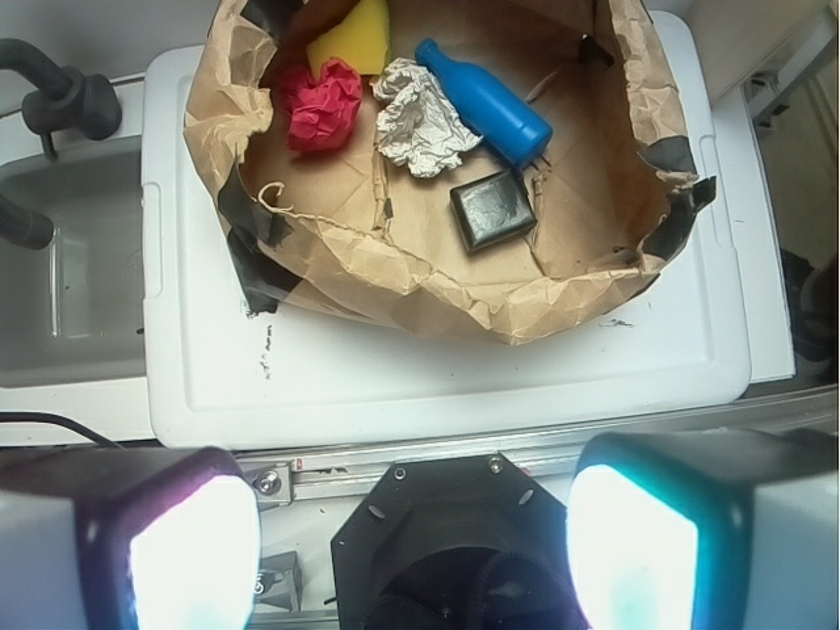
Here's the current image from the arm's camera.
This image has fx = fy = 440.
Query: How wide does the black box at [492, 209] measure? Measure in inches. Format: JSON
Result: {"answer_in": 2}
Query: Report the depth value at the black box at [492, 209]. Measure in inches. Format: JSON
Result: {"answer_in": 11}
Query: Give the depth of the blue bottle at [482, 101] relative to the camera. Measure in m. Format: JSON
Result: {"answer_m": 0.28}
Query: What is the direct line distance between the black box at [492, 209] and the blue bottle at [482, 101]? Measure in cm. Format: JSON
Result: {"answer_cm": 7}
